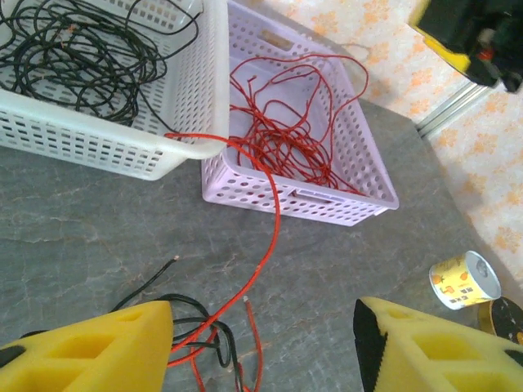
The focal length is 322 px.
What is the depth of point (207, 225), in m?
0.357
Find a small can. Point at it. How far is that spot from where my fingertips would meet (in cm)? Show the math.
Where the fingertips would meet: pixel (261, 315), depth ≈ 9.4 cm
Small can: pixel (464, 279), depth ≈ 46.3 cm
Ahead = object depth - fingertip depth = 46.3 - 9.4 = 36.9 cm
Right of the fingertips ≈ 30.0 cm
Down from the fingertips ≈ 8.6 cm
Straight-line distance = √(ahead² + right² + down²) = √(36.9² + 30.0² + 8.6²) = 48.3 cm
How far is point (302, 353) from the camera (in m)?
0.333
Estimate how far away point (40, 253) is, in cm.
26.3
